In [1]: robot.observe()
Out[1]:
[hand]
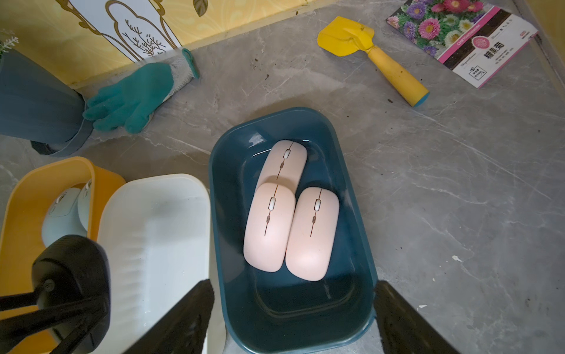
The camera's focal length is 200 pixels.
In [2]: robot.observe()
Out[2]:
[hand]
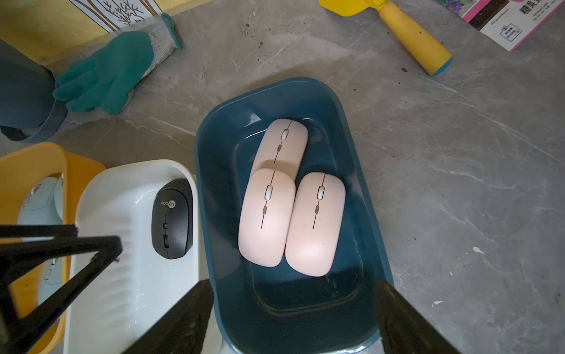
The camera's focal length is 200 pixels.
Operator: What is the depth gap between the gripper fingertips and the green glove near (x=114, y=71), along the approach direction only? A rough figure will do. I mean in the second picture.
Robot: ~0.29m.
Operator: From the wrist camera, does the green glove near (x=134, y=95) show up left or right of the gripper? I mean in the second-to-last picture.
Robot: Left.
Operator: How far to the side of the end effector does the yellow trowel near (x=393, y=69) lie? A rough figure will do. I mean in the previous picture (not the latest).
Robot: Right by 0.15m.
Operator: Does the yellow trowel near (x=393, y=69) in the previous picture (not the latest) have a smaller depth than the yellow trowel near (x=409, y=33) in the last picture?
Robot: No.
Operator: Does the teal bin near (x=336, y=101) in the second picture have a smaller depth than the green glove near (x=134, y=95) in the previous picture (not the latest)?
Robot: Yes.
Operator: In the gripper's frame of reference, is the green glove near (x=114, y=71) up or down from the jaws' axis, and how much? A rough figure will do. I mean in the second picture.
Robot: Up by 0.09m.
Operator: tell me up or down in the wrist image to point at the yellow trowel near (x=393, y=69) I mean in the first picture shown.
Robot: Up.
